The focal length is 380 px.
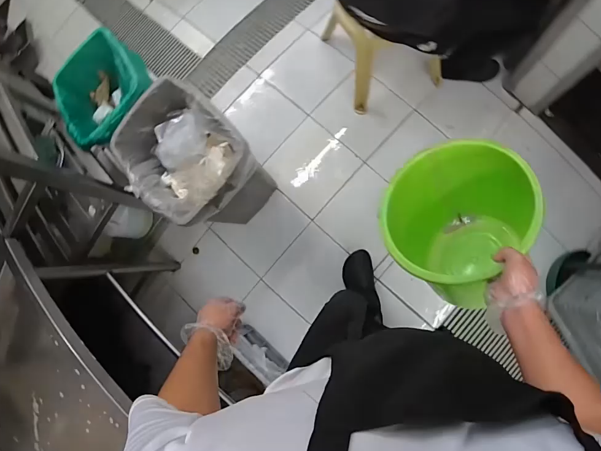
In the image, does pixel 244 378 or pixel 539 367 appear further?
pixel 244 378

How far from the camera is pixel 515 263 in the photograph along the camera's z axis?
19.60 inches

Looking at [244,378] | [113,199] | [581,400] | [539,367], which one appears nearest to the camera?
[581,400]

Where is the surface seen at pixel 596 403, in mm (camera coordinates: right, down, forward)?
(346, 216, 312)

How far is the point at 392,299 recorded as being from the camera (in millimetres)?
1259

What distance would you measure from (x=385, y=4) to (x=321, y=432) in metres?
1.001

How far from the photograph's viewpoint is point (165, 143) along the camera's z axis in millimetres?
1094

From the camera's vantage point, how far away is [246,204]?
1472mm

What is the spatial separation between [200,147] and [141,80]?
0.305m

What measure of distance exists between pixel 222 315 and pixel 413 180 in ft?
1.488

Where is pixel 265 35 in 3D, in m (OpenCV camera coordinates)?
(-0.186, -0.858, 1.561)

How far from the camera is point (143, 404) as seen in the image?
0.298 metres

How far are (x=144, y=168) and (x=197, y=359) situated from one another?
28.04 inches

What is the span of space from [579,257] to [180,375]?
145.6 centimetres

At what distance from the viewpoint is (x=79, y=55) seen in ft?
3.628

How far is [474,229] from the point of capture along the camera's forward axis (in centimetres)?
83.3

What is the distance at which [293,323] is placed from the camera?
1.393 metres

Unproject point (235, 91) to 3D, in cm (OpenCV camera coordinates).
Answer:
(-29.4, -57.2, 155.2)

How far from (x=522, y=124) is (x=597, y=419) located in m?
1.366

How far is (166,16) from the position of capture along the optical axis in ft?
5.326

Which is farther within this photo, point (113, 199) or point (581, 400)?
point (113, 199)

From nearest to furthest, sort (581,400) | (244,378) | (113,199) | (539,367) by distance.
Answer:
(581,400) → (539,367) → (113,199) → (244,378)

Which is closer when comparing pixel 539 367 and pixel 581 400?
pixel 581 400
